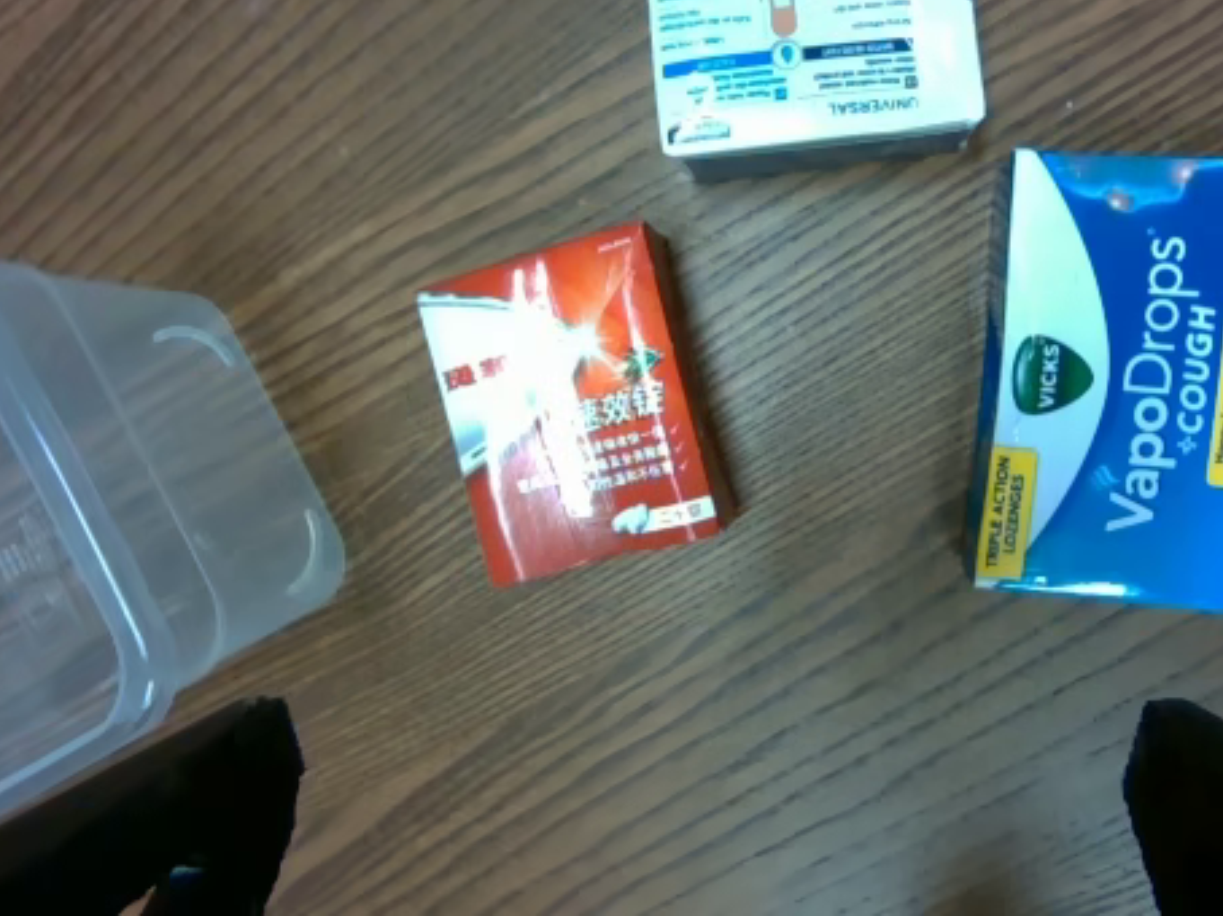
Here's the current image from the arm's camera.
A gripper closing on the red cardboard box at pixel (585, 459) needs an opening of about 7 centimeters.
